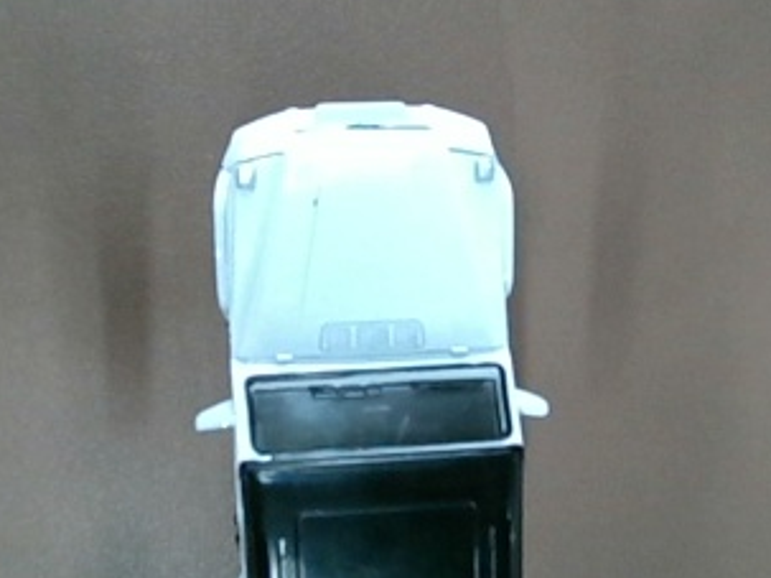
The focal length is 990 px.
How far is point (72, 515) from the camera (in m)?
0.195
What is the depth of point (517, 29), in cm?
18.8
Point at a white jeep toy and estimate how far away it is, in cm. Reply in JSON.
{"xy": [367, 439], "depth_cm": 14.8}
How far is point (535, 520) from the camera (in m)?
0.205
